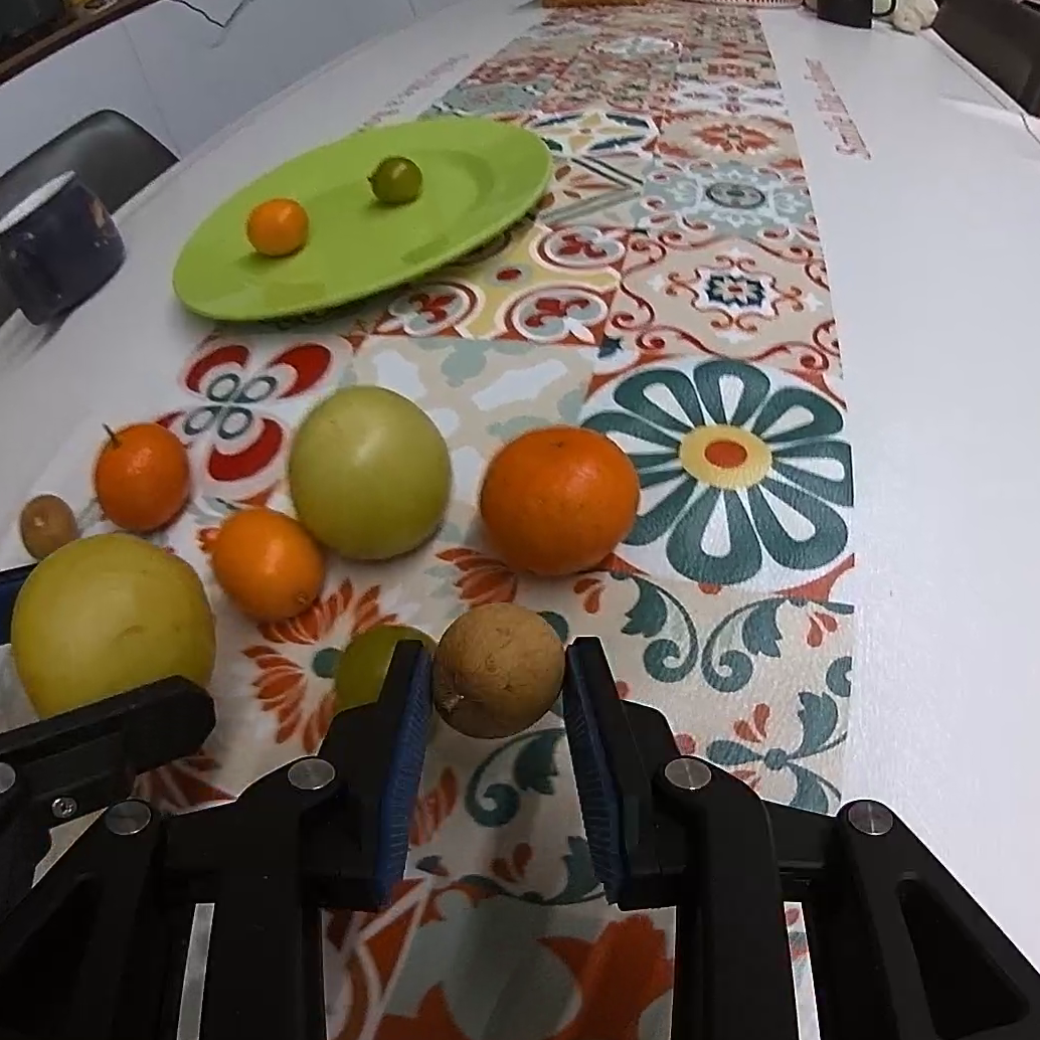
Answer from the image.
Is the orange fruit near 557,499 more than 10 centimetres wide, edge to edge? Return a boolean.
False
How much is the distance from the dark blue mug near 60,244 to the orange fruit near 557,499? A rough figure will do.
About 40 centimetres
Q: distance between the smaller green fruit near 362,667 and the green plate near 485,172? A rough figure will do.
About 28 centimetres
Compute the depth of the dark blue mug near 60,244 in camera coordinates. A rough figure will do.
About 32 centimetres
